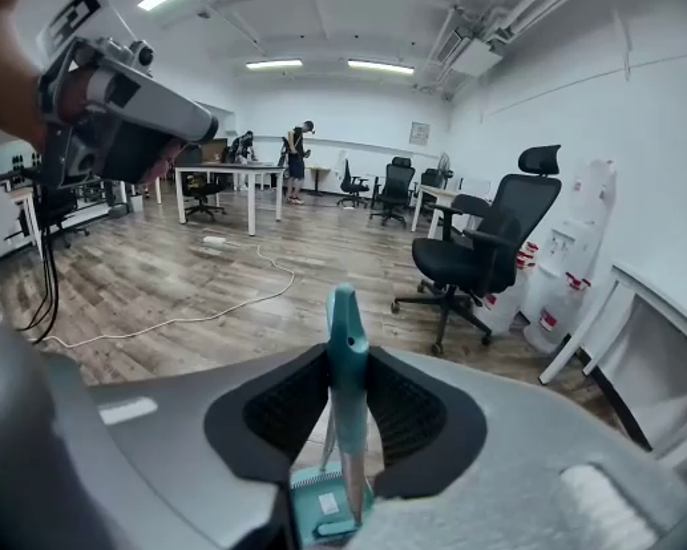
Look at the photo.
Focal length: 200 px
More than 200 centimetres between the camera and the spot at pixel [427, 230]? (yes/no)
yes
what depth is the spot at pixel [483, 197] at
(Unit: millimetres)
2099 millimetres
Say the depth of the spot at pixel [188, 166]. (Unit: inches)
70.4 inches
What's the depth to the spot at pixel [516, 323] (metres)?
1.257 metres
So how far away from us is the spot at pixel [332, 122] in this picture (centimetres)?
410.2 centimetres
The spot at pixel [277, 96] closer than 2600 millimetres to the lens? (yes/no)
no
